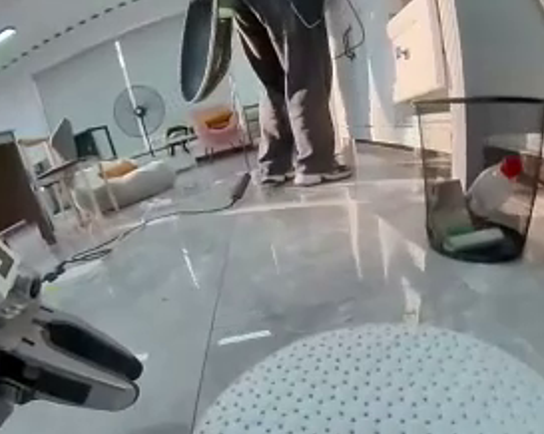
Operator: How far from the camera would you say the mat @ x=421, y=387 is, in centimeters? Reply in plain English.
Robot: It's roughly 24.0 cm from the lens.
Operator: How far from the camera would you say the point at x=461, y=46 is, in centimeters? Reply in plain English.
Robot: It's roughly 52.5 cm from the lens.
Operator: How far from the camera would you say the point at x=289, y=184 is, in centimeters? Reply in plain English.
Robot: It's roughly 143.2 cm from the lens.
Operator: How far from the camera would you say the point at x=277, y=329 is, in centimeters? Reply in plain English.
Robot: It's roughly 39.4 cm from the lens.
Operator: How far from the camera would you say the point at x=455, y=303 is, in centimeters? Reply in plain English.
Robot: It's roughly 35.8 cm from the lens.
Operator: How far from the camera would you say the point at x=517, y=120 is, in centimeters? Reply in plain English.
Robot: It's roughly 37.1 cm from the lens.
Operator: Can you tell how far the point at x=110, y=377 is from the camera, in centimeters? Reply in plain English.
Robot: Around 19.7 cm.
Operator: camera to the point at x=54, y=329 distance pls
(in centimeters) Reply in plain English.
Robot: It's about 22.8 cm away.
